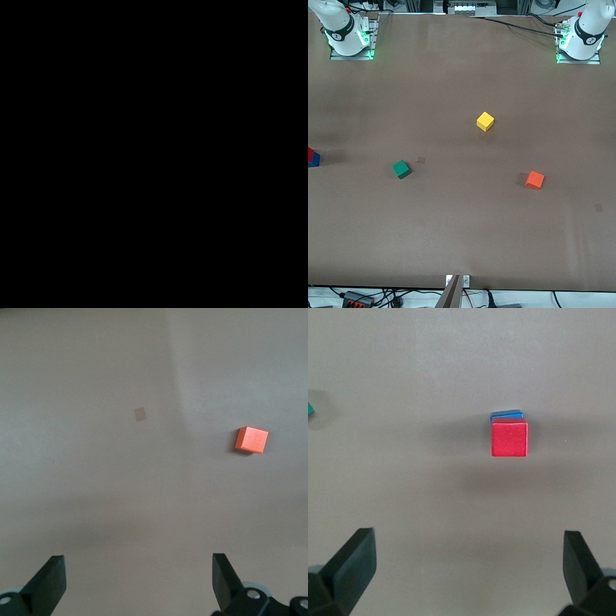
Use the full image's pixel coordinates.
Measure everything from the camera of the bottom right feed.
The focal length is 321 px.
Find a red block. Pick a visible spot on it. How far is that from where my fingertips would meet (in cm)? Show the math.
Where the fingertips would meet: at (472, 537), depth: about 16.4 cm
Red block: at (509, 437), depth: about 44.3 cm
Forward = object depth - fingertip depth = 44.3 - 16.4 = 27.9 cm
Right of the fingertips: about 3.3 cm
Down from the fingertips: about -3.6 cm
Straight-line distance = sqrt(forward^2 + right^2 + down^2) = sqrt(27.9^2 + 3.3^2 + (-3.6)^2) = 28.3 cm
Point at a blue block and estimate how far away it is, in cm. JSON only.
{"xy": [507, 414], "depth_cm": 49.4}
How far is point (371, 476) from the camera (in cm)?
55.5
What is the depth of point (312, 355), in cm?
52.3
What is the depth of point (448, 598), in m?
0.590
